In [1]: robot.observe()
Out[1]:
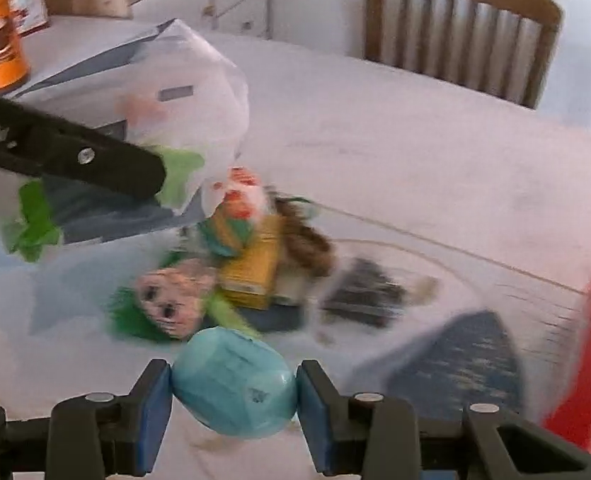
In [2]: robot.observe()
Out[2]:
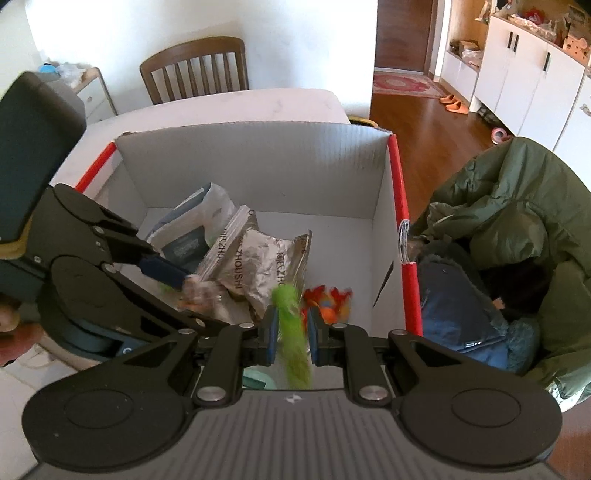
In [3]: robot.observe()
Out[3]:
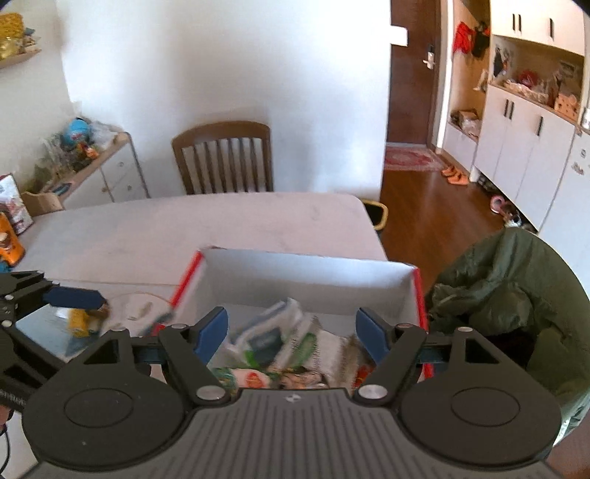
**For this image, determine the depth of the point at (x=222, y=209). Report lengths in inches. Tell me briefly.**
It's roughly 24.0 inches from the lens.

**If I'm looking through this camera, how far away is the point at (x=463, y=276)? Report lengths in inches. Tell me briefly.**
24.8 inches, roughly.

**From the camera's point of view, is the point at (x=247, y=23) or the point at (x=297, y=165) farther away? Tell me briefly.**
The point at (x=297, y=165) is the farther one.

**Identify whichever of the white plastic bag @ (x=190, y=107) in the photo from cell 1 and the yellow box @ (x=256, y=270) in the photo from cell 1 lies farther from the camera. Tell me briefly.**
The yellow box sits farther back.

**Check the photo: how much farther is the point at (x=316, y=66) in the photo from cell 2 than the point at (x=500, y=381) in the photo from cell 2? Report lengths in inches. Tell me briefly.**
Depth difference is 38.4 inches.

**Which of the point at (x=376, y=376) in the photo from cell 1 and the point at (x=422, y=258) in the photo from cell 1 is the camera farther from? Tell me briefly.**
The point at (x=422, y=258) in the photo from cell 1 is farther.

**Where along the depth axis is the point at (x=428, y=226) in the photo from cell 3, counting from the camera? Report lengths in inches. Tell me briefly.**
Around 67.4 inches.

